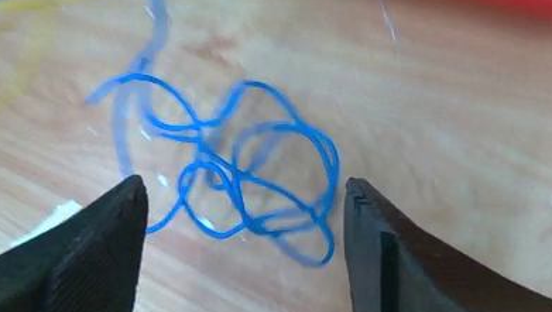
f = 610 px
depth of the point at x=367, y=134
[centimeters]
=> ~21.8 centimeters
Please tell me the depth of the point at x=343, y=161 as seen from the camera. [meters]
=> ~0.219 meters
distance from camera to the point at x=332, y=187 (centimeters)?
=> ~21.8 centimeters
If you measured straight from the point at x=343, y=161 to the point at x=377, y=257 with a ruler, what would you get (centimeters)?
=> ~11.4 centimeters
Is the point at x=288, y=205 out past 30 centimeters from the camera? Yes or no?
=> no
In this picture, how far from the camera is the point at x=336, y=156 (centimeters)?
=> ~22.0 centimeters
